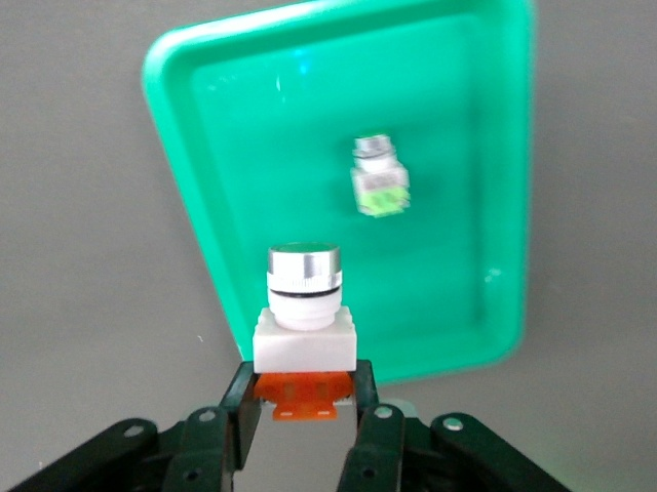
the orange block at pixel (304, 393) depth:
5.8 inches.
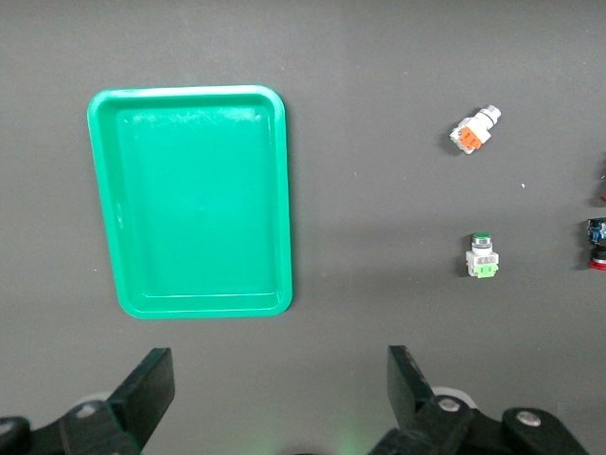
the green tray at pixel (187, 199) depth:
21.5 inches.
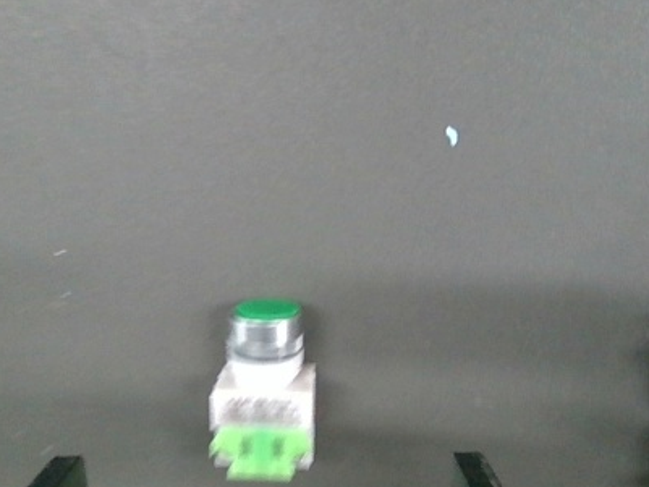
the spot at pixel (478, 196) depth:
9.4 inches.
